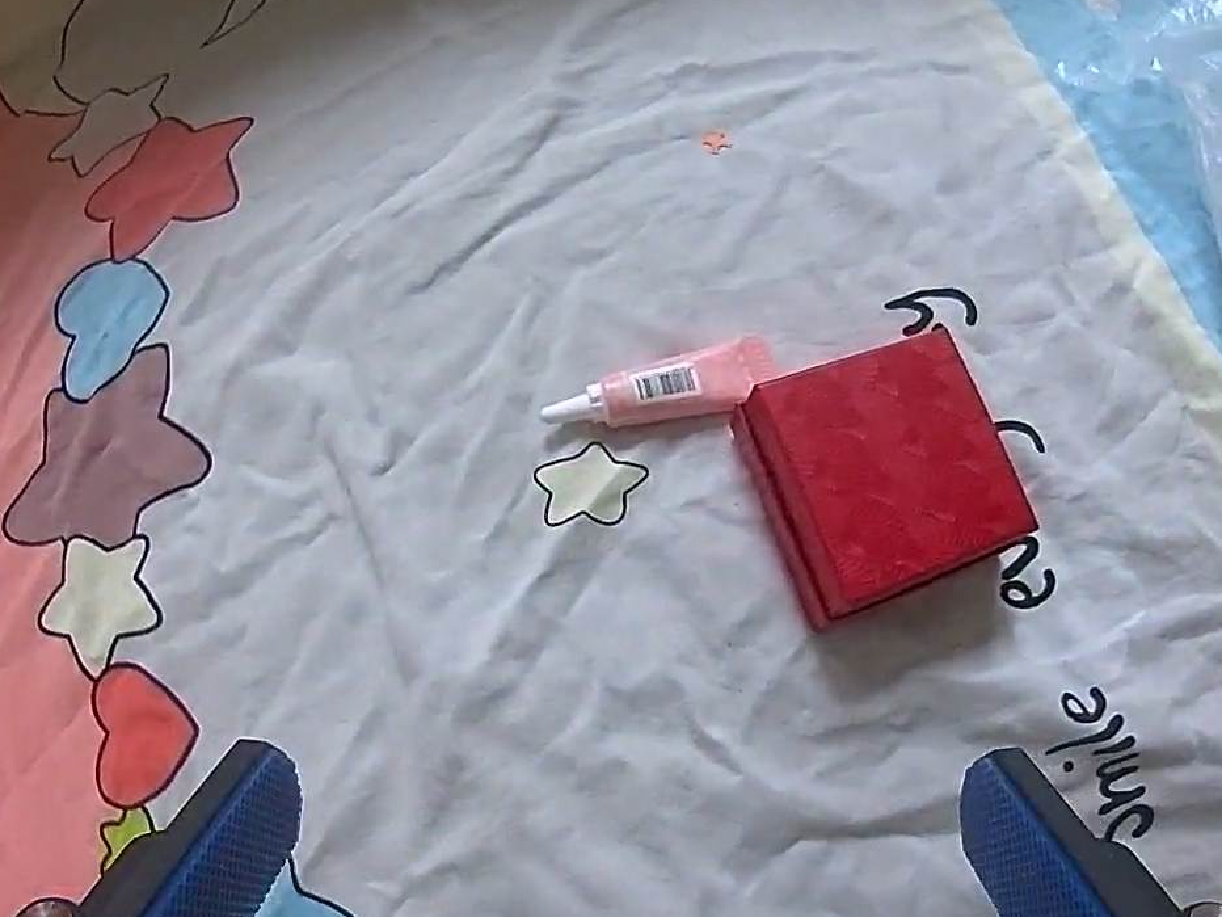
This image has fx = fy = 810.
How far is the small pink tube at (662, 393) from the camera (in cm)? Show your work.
True size ≈ 7.3 cm
Edges: (554, 423), (772, 364)
Size in the image = √((772 − 554)² + (423 − 364)²) = 226 px
Depth = focal length × true size / size in the image = 810 × 7.3 / 226 = 26.2 cm
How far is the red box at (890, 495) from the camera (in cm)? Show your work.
True size ≈ 6.8 cm
Edges: (833, 361), (927, 582)
Size in the image = √((927 − 833)² + (582 − 361)²) = 240 px
Depth = focal length × true size / size in the image = 810 × 6.8 / 240 = 22.9 cm
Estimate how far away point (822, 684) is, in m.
0.234
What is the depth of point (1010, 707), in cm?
23.1
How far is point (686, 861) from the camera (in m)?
0.223
